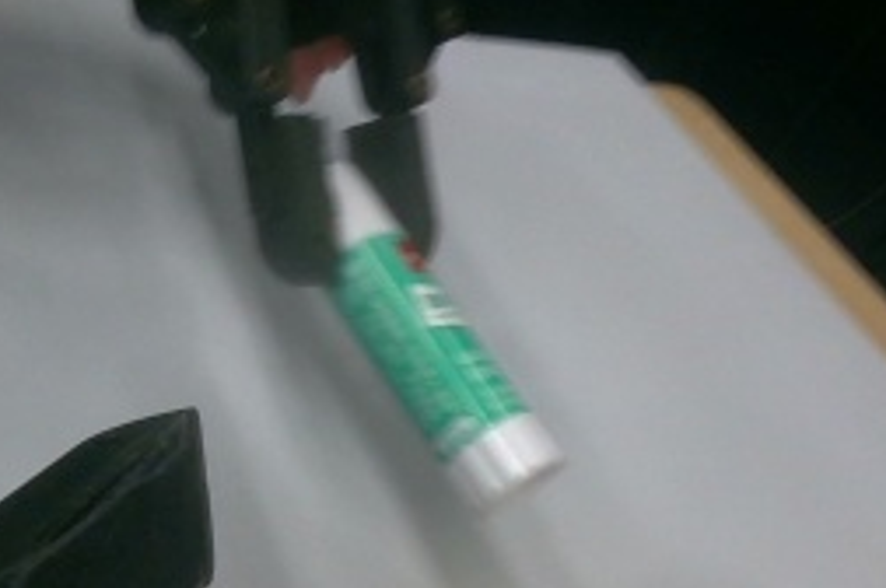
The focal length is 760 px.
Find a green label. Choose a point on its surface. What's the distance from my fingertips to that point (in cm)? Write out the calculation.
Where the fingertips would meet: at (553, 442), depth: about 11.2 cm
Green label: at (425, 348), depth: about 17.5 cm
Forward = object depth - fingertip depth = 17.5 - 11.2 = 6.3 cm
Right of the fingertips: about -2.4 cm
Down from the fingertips: about -1.8 cm
Distance = sqrt(forward^2 + right^2 + down^2) = sqrt(6.3^2 + (-2.4)^2 + (-1.8)^2) = 7.0 cm
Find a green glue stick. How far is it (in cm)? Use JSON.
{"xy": [495, 449], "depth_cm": 16.7}
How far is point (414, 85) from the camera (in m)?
0.201
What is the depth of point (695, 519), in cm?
30.3
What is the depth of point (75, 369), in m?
0.242
